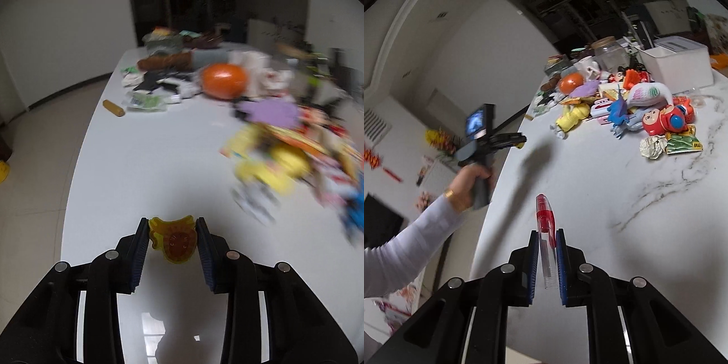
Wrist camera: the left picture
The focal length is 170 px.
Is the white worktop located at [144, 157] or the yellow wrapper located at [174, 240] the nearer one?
the yellow wrapper
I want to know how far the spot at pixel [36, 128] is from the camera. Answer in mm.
about 1610 mm
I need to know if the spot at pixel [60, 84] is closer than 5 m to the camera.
yes
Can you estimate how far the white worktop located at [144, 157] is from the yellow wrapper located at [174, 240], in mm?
about 170 mm
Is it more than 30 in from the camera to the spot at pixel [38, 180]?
yes
